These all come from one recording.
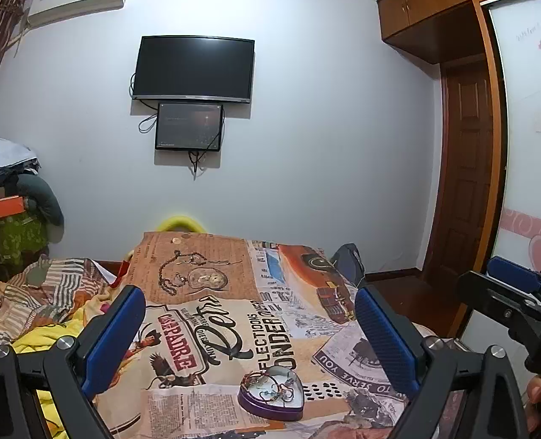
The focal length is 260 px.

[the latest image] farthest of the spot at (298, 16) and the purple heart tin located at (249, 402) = spot at (298, 16)
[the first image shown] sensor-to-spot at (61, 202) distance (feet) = 4
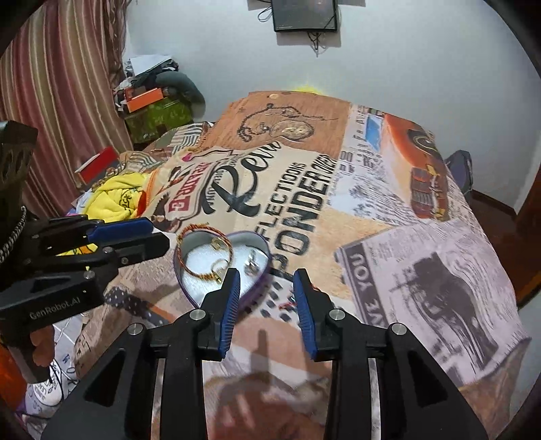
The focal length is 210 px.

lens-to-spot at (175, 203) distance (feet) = 1
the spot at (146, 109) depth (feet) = 4
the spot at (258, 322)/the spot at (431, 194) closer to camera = spot at (258, 322)
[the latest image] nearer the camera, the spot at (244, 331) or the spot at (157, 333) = spot at (157, 333)
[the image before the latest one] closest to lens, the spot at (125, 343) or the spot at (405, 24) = spot at (125, 343)
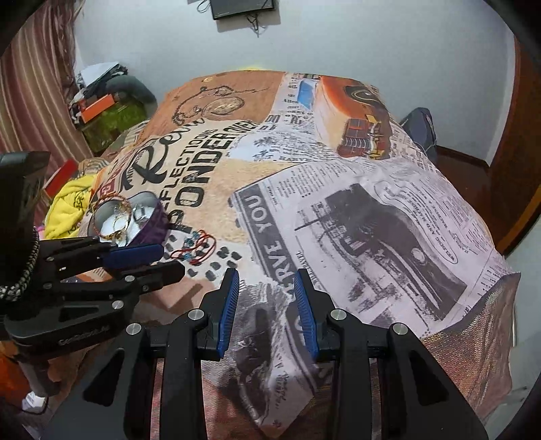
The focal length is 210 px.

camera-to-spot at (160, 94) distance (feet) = 4
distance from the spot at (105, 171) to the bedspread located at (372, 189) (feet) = 2
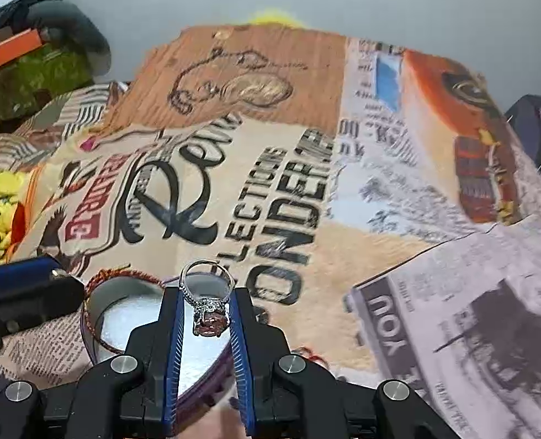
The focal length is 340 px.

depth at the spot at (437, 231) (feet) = 1
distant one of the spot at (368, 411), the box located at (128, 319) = box located at (128, 319)
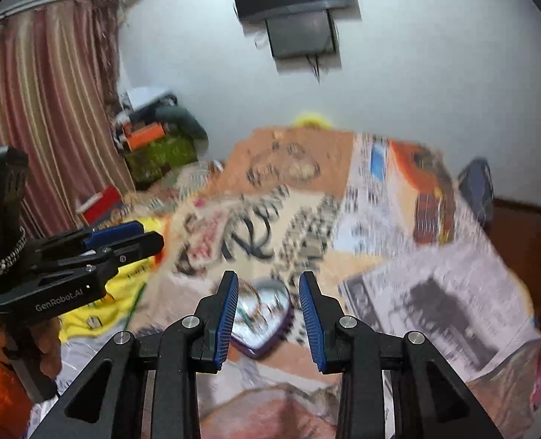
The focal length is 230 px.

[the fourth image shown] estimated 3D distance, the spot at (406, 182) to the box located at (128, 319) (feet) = 1
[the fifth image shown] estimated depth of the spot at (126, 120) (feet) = 5
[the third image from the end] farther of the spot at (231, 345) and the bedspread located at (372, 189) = bedspread located at (372, 189)
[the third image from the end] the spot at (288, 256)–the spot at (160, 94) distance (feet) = 6
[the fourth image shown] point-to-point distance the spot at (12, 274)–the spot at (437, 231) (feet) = 1
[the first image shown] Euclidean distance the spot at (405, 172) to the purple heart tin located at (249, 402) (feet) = 7
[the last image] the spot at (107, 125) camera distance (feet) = 5
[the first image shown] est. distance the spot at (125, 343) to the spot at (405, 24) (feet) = 7
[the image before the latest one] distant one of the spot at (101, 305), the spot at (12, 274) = spot at (101, 305)
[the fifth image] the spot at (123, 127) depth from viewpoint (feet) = 5
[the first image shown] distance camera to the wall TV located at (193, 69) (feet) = 4
